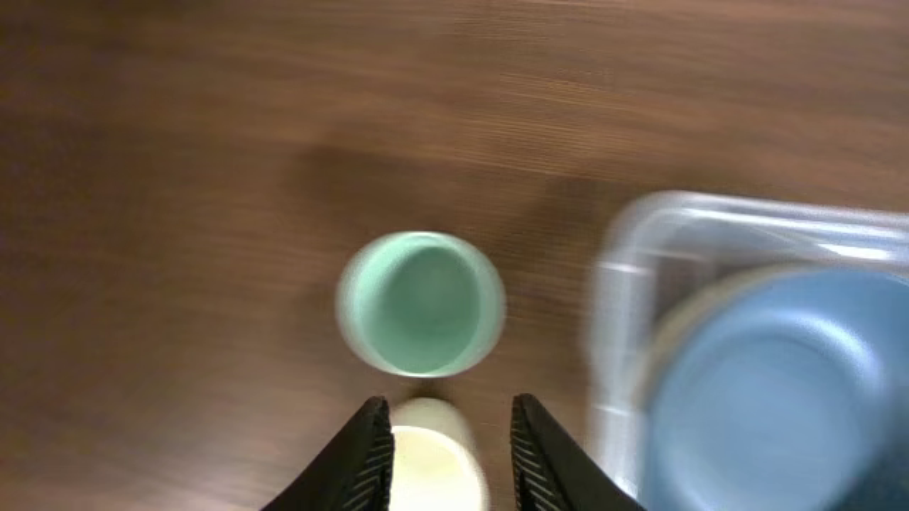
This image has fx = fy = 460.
> Which lateral side of the fingertips, as seen in the photo, is the green cup on?
Left.
> Is the straight-line separation between the blue bowl located at (777, 406) and the gripper's fingertips more than 60 cm?
Nope.
> To get the green cup onto the blue bowl located at (777, 406), is the required image direction down or up?
Down.
